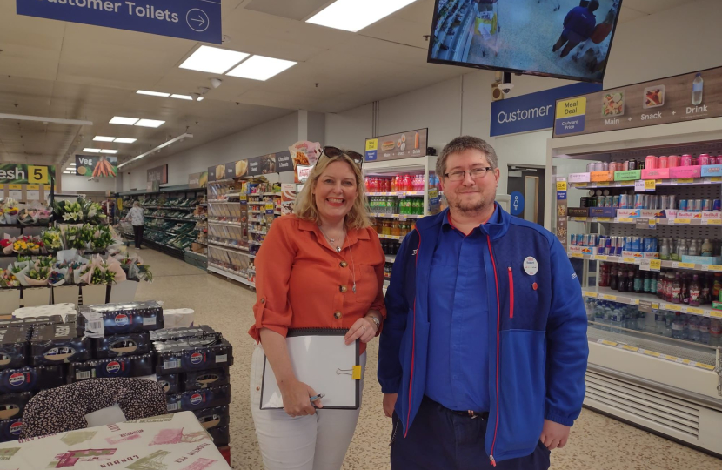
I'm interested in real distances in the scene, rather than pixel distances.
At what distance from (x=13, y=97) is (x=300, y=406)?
36.6 ft

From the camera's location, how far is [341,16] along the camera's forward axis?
16.8 ft

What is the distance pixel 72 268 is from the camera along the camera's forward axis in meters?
4.70

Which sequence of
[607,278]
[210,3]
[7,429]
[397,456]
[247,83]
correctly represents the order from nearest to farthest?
1. [397,456]
2. [7,429]
3. [210,3]
4. [607,278]
5. [247,83]

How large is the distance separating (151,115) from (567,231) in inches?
407

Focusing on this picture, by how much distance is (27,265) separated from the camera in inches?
182

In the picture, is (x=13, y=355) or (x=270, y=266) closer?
(x=270, y=266)

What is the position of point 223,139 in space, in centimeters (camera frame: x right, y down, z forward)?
(-415, -288, 1505)

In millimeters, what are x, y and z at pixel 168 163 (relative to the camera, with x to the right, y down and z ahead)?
(-8045, -2997, 20750)

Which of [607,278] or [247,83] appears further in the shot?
[247,83]

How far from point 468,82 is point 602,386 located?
180 inches

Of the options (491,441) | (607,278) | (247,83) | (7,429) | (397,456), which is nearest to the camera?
(491,441)

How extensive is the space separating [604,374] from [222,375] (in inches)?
116

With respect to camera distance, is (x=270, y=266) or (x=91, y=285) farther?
(x=91, y=285)

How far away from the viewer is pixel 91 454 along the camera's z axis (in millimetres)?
1531

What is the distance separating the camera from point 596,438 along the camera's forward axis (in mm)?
3568

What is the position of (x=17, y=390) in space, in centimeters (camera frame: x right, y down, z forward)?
(-169, 76, 245)

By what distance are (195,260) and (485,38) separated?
11.9m

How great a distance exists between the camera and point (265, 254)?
5.81 feet

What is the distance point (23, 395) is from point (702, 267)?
4164mm

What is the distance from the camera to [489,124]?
6.72 m

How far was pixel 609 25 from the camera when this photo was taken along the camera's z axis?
3.16 meters

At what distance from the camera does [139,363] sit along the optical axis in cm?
273
